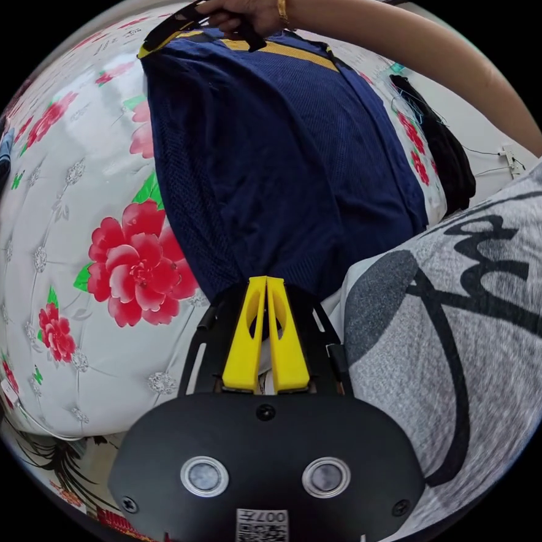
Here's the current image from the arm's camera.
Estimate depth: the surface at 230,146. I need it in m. Approximately 0.178 metres
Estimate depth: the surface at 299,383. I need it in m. Approximately 0.059 metres
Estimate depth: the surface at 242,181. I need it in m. Approximately 0.185 metres
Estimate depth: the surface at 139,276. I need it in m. Approximately 0.156 metres
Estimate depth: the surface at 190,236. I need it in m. Approximately 0.170 metres
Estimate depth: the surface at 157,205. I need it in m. Approximately 0.160 metres
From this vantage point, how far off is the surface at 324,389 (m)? Approximately 0.056 metres
